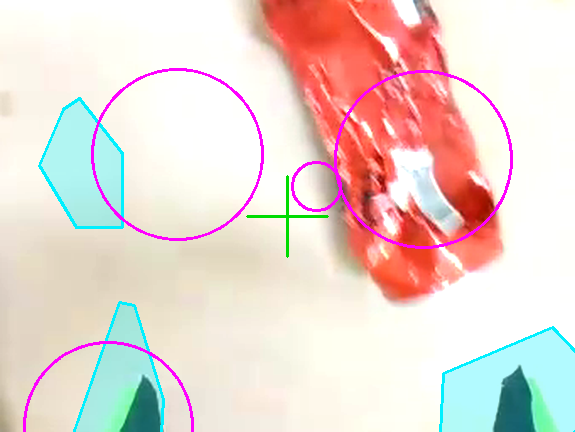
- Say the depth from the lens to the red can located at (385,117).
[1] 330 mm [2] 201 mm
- 2
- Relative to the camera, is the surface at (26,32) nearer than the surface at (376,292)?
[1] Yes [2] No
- 1
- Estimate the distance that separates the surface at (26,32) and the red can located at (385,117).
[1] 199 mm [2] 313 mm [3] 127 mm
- 3
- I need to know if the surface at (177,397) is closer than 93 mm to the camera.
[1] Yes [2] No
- 2
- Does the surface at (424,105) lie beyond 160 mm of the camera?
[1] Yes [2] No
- 1
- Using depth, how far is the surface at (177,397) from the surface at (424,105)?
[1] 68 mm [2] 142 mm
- 2
